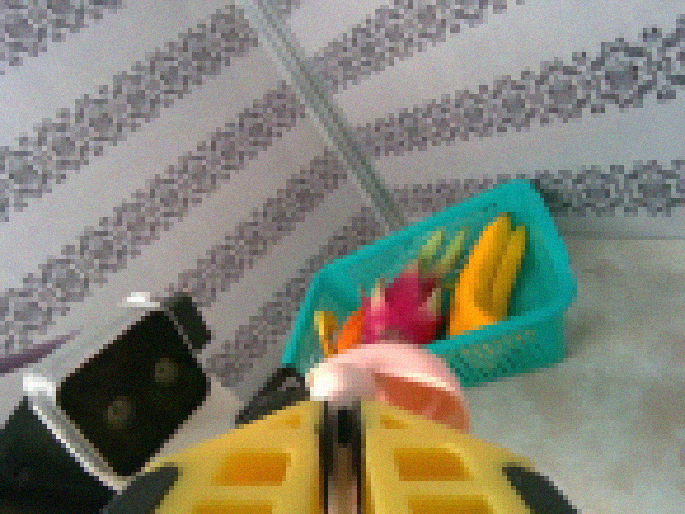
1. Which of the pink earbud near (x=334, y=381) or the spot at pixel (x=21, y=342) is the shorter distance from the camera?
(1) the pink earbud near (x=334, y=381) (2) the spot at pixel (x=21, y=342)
(1) the pink earbud near (x=334, y=381)
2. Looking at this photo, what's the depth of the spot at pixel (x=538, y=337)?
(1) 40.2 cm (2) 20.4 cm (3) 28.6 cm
(1) 40.2 cm
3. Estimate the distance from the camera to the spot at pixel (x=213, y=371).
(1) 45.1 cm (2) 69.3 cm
(2) 69.3 cm
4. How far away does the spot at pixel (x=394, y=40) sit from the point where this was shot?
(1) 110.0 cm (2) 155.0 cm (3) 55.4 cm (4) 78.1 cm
(3) 55.4 cm
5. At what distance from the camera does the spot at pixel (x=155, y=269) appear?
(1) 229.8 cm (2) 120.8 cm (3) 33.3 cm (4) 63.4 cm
(4) 63.4 cm
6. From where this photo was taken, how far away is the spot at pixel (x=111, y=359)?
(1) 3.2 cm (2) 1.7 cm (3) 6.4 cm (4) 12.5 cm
(4) 12.5 cm
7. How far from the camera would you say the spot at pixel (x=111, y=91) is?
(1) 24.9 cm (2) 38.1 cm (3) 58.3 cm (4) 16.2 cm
(3) 58.3 cm
